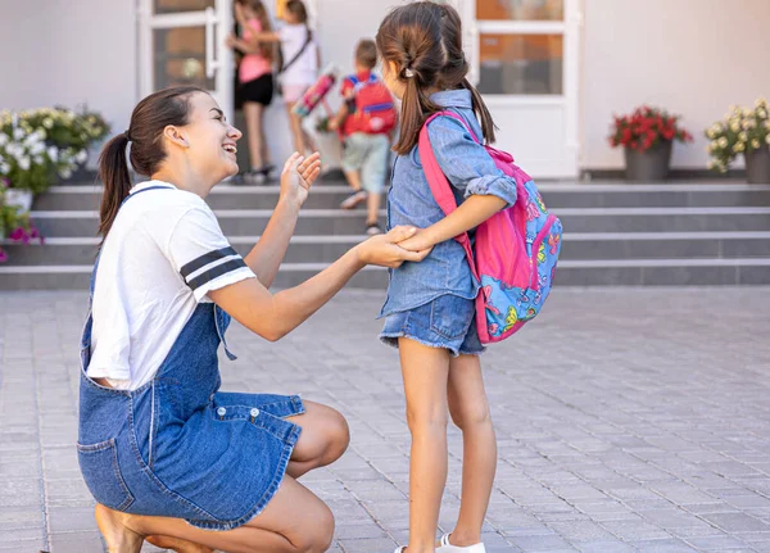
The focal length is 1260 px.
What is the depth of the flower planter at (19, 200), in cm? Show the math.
Opposite edges: (5, 197), (33, 197)
Actual size ~ 22.5 cm
Size in pixels = 33 - 5 = 28 px
Depth = focal length * actual size / size in pixels = 1260 * 22.5 / 28 = 1012.5 cm
